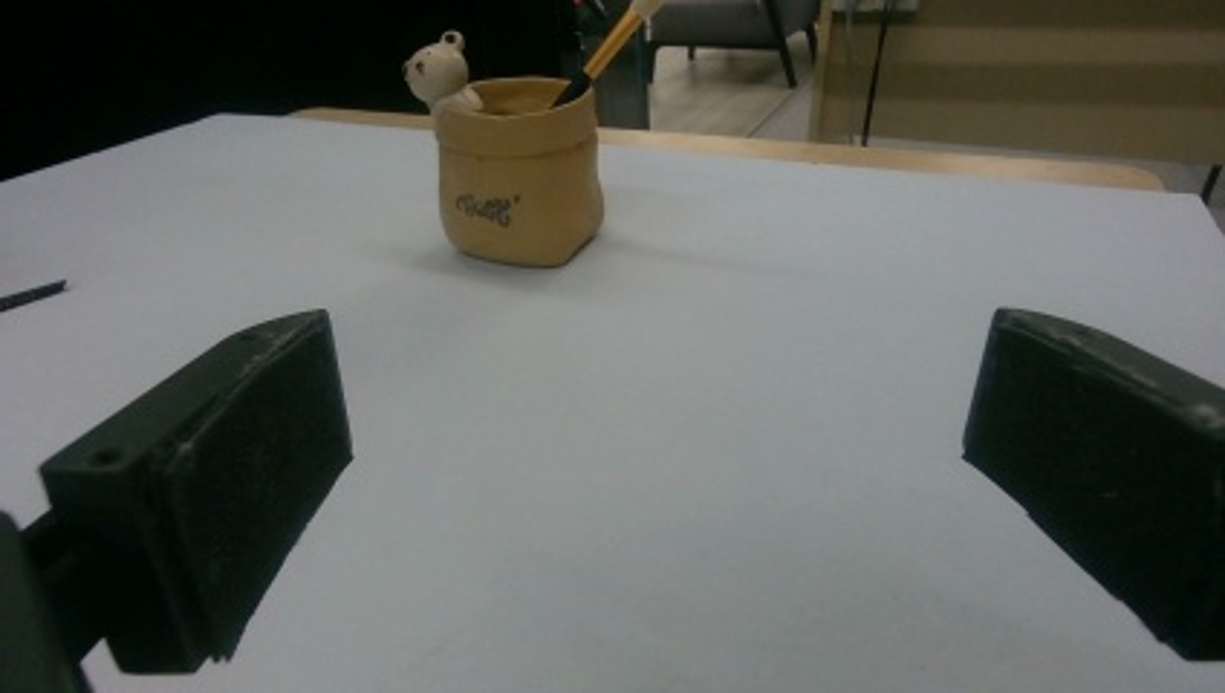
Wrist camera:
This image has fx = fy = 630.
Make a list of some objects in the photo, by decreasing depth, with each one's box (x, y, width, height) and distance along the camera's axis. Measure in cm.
- brown pen holder: [433, 78, 171, 188]; 28.8 cm
- white bear figurine: [402, 32, 80, 81]; 27.8 cm

